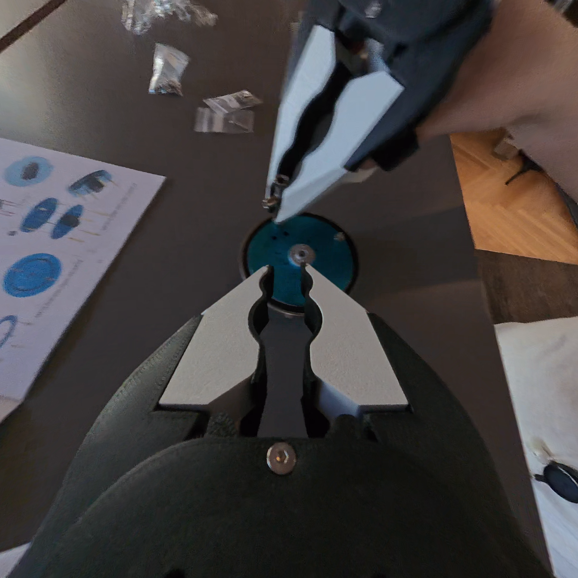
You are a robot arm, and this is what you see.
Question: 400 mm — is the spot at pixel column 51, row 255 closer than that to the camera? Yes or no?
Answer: Yes.

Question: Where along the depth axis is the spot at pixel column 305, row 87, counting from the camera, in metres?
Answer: It's 0.139 m away.

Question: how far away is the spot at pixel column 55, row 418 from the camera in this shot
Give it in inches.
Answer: Roughly 6.0 in from the viewpoint.

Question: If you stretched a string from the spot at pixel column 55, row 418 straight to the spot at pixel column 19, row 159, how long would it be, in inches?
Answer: I'd say 10.0 in.

